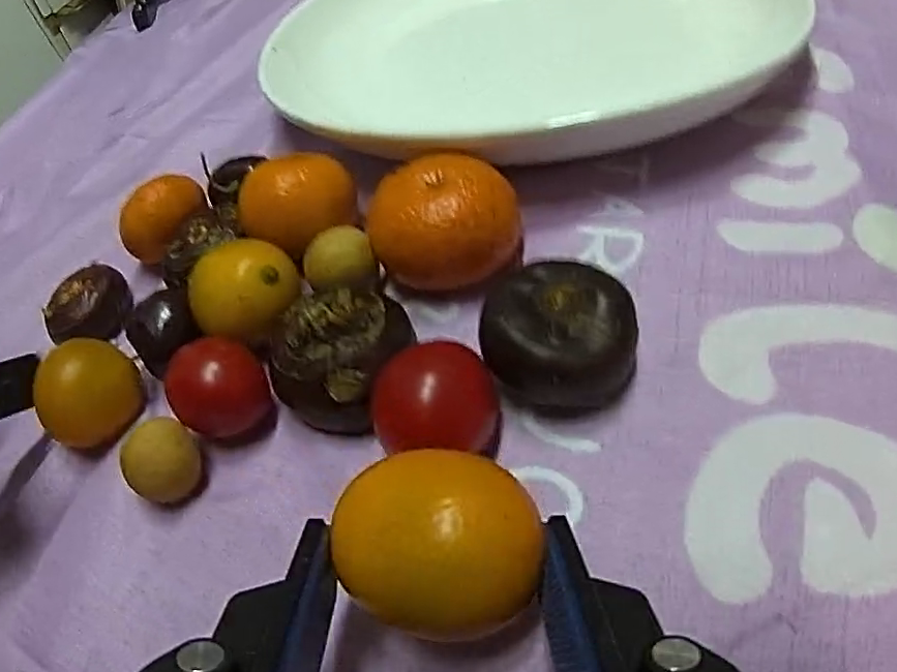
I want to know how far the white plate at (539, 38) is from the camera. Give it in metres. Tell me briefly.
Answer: The camera sees the white plate at (539, 38) at a depth of 0.267 m.
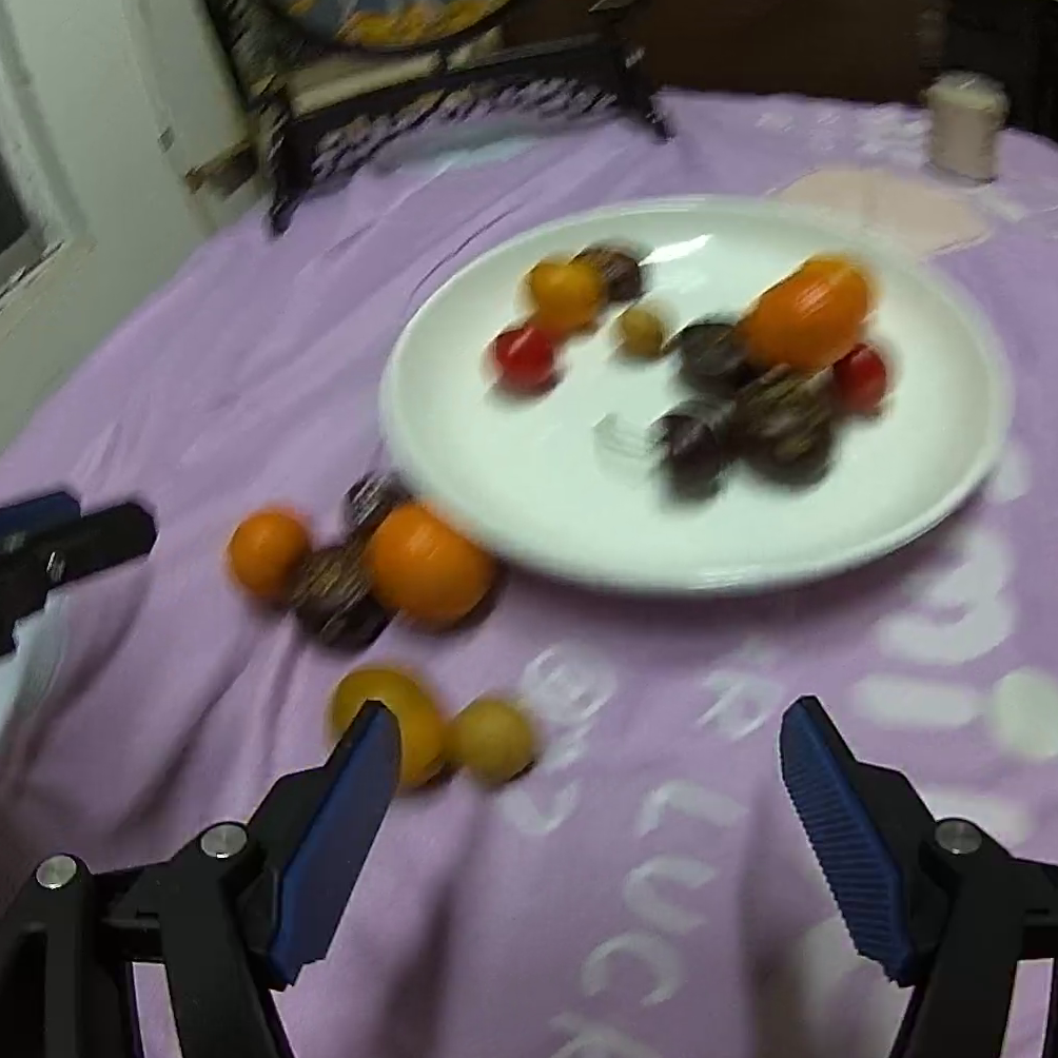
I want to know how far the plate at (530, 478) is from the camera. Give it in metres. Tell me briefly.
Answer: The camera sees the plate at (530, 478) at a depth of 0.244 m.
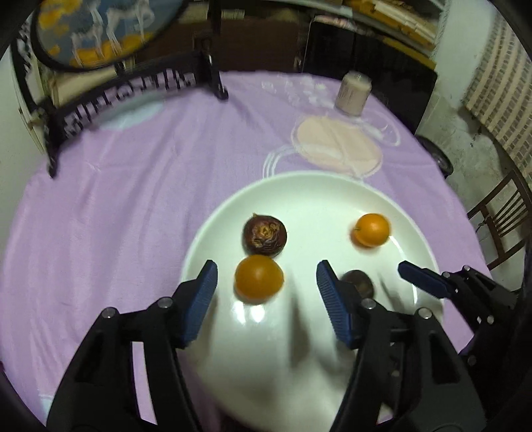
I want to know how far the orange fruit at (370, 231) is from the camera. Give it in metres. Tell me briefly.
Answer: The camera sees the orange fruit at (370, 231) at a depth of 0.181 m.
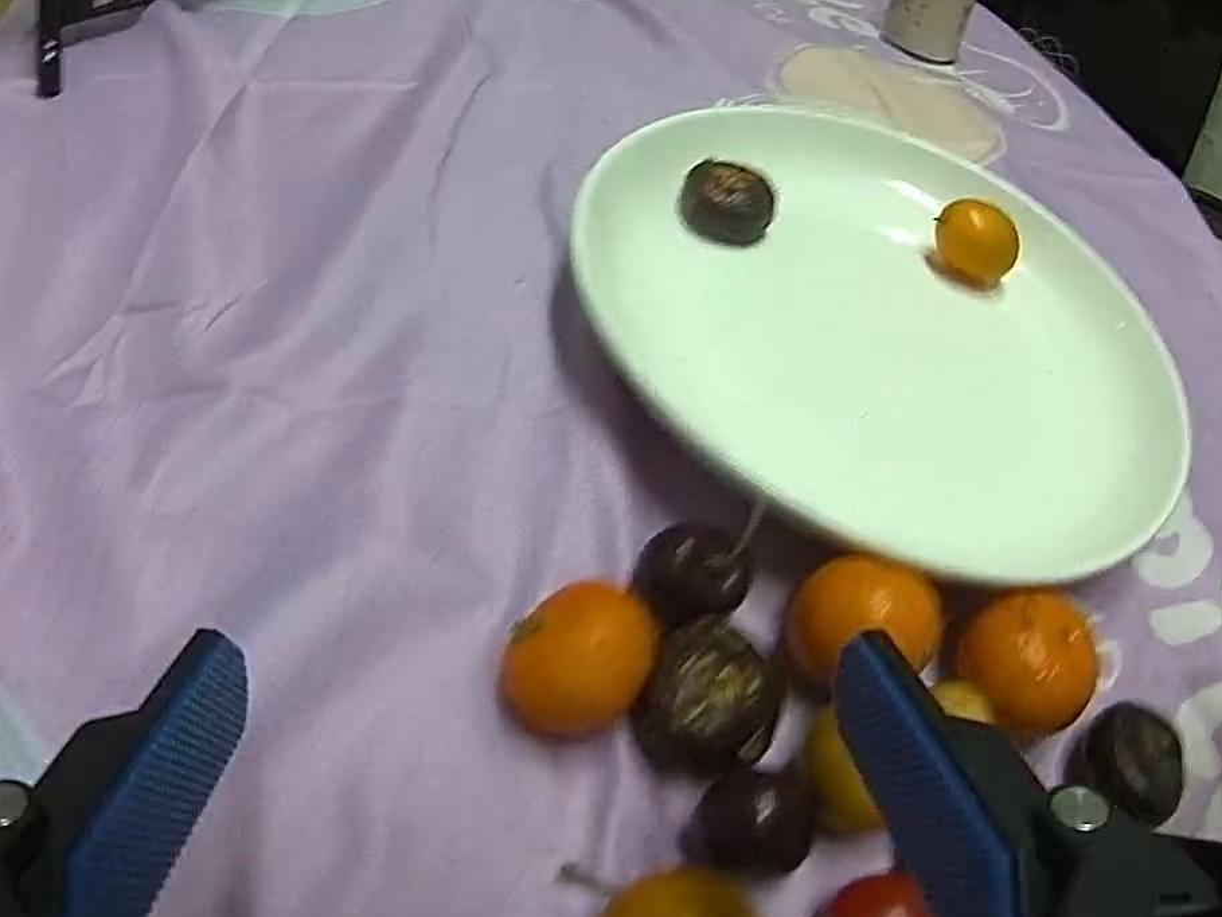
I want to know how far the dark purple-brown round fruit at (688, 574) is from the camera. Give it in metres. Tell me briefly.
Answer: The camera sees the dark purple-brown round fruit at (688, 574) at a depth of 0.204 m.
